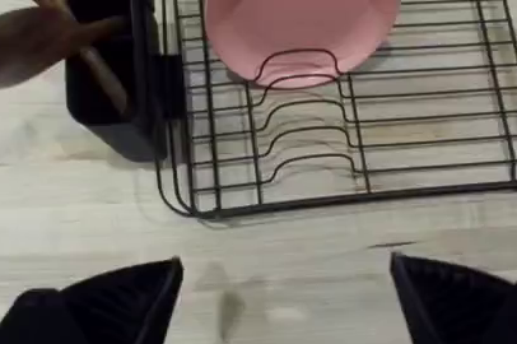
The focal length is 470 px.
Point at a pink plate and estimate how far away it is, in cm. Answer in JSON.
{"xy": [278, 38], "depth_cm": 45.1}
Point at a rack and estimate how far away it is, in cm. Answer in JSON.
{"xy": [442, 121], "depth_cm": 50.4}
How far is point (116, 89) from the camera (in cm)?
38.3
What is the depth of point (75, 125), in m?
0.472
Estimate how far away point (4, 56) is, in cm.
24.8
